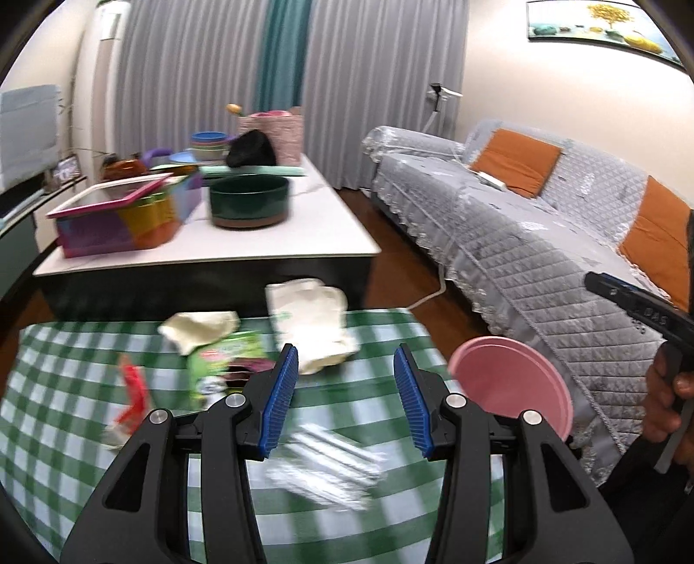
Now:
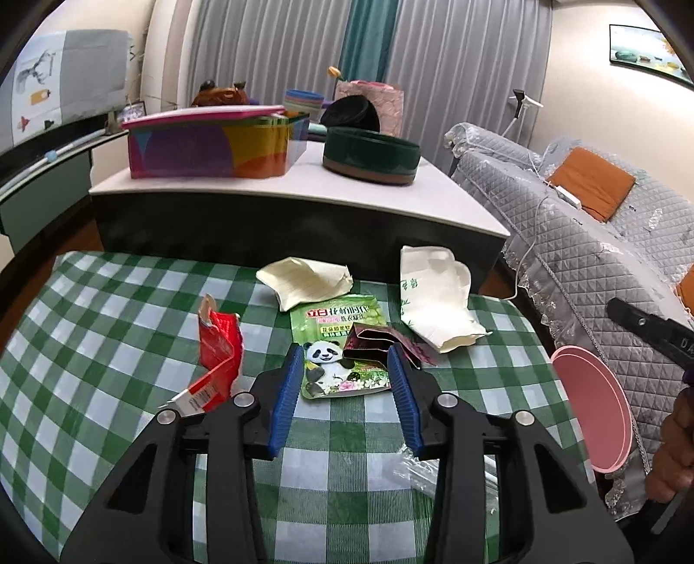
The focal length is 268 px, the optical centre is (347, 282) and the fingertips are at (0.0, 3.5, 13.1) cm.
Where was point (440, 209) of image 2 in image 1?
[304, 243]
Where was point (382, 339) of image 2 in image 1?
[241, 371]
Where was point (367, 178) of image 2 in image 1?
[244, 227]
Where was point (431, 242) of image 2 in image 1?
[298, 275]
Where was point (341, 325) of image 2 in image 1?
[225, 361]
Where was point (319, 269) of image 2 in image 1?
[202, 319]
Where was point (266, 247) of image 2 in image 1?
[174, 300]
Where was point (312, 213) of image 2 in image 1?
[198, 270]
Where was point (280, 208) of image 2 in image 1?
[170, 271]
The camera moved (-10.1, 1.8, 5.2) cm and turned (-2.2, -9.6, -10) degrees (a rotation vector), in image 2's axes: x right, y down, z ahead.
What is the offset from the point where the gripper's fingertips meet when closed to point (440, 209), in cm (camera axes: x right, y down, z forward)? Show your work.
Match in image 1: (304, 243)
Lens distortion: too large to triangulate
Depth ≈ 30.3 cm
Right of the camera ≈ 11.3 cm
Down from the camera ≈ -8.9 cm
Offset = (right, down, depth) - fingertips = (11.3, -8.9, 30.3) - (0.0, 3.5, 13.1) = (11.3, -12.4, 17.2) cm
Between the fingers? no
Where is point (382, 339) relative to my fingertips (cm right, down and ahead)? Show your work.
Match in image 1: (241, 371)
Lens distortion: too large to triangulate
Depth ≈ 20.4 cm
Right of the camera = (x - centre x) × depth / focal length = (382 - 347) × 20.4 / 268 = 2.7 cm
Down from the camera = (y - centre y) × depth / focal length = (339 - 282) × 20.4 / 268 = 4.3 cm
Offset = (right, down, depth) - fingertips = (2.7, 4.3, 20.4) - (0.0, 3.5, 13.1) = (2.7, 0.8, 7.3) cm
Between the fingers? no
